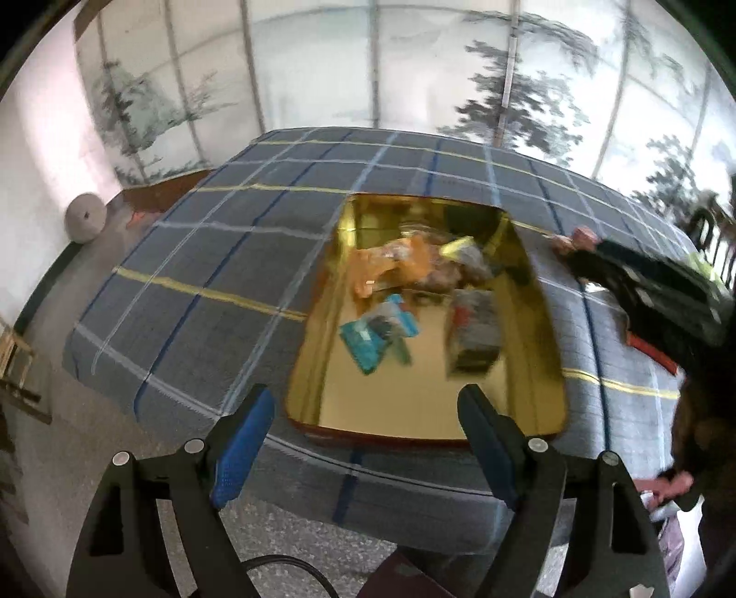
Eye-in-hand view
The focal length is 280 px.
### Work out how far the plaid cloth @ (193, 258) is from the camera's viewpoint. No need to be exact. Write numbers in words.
three hundred two millimetres

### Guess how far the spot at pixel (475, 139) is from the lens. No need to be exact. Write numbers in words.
eight hundred eighty-two millimetres

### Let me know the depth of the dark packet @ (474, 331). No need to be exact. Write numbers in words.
one hundred ninety-eight millimetres

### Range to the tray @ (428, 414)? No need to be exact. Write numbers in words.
one hundred eighty-nine millimetres

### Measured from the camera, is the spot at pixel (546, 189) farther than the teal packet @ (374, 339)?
yep

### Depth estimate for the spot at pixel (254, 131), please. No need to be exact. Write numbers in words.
one thousand twenty-one millimetres

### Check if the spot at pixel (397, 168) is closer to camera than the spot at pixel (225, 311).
nope

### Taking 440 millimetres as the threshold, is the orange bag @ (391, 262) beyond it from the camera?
nope

